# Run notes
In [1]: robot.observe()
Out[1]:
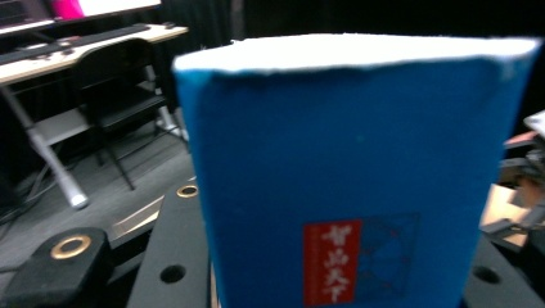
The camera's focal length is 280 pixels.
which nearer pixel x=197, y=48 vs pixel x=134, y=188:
pixel x=134, y=188
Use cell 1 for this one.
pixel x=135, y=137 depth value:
7 ft
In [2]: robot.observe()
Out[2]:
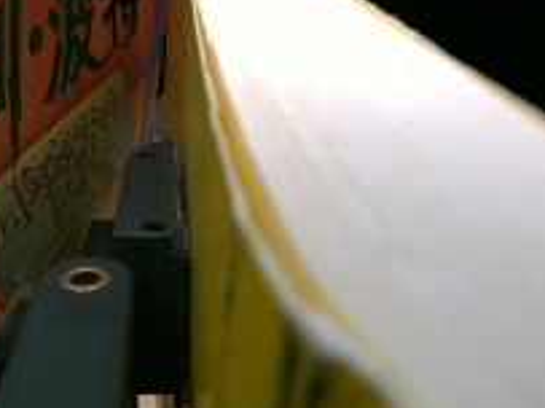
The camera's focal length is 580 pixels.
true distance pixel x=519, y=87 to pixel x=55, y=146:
4 ft
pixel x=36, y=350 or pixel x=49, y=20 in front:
pixel x=36, y=350
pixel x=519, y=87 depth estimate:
4 ft
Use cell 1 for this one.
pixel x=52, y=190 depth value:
5 ft
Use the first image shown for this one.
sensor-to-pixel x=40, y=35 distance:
5 ft
